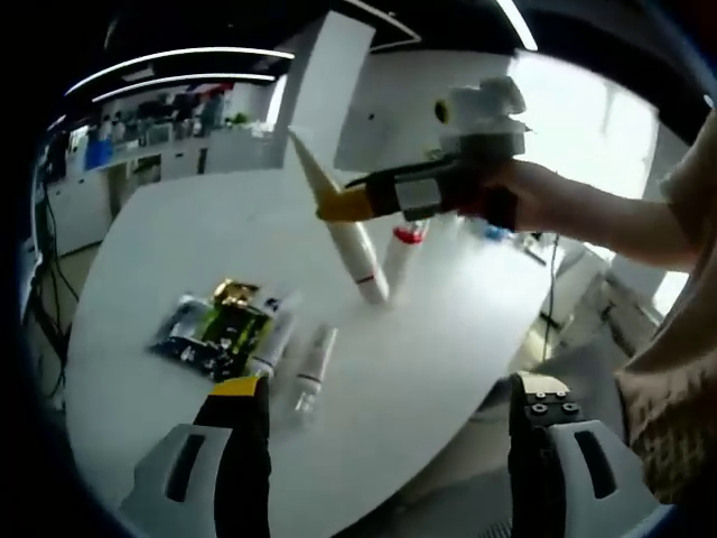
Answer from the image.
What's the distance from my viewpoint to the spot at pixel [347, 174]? Approximately 116.1 centimeters.
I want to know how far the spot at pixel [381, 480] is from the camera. The spot at pixel [381, 480] sits about 16.7 centimeters away.
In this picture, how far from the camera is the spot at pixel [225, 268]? Roughly 35.1 centimeters.
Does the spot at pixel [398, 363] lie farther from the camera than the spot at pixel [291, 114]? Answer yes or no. no
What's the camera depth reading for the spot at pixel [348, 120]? Around 284.7 centimeters.
